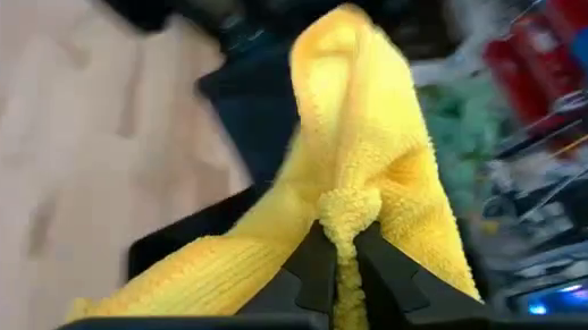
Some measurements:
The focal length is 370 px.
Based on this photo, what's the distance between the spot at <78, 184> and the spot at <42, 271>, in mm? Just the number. 64
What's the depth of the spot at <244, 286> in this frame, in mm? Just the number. 84
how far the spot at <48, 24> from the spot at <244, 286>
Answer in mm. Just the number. 335
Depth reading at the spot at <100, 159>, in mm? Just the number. 284
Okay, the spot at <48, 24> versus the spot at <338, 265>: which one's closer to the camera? spot at <338, 265>
